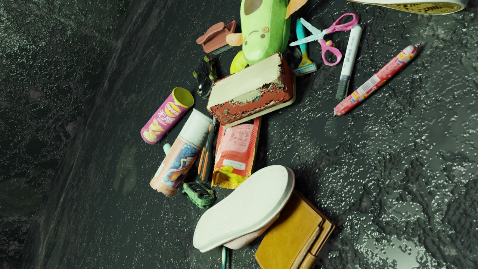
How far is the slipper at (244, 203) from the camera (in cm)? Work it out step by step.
Edge pixels: (197, 248), (293, 171)
Real size across the view ≈ 21.7 cm
Size in pixels = sqrt((293 - 197)^2 + (248 - 171)^2) = 123 px
Focal length ≈ 340 px
Distance = focal length * real size / size in pixels = 340 * 21.7 / 123 = 60.0 cm
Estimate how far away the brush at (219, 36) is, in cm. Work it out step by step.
Edge pixels: (203, 50), (236, 21)
Real size across the view ≈ 12.0 cm
Size in pixels = sqrt((236 - 203)^2 + (50 - 21)^2) = 44 px
Distance = focal length * real size / size in pixels = 340 * 12.0 / 44 = 92.7 cm
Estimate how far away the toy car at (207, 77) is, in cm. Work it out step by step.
Edge pixels: (208, 55), (202, 98)
Real size across the view ≈ 11.9 cm
Size in pixels = sqrt((208 - 202)^2 + (98 - 55)^2) = 43 px
Distance = focal length * real size / size in pixels = 340 * 11.9 / 43 = 94.1 cm
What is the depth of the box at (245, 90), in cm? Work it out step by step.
Edge pixels: (209, 113), (293, 73)
Real size across the view ≈ 17.9 cm
Size in pixels = sqrt((293 - 209)^2 + (113 - 73)^2) = 93 px
Distance = focal length * real size / size in pixels = 340 * 17.9 / 93 = 65.4 cm
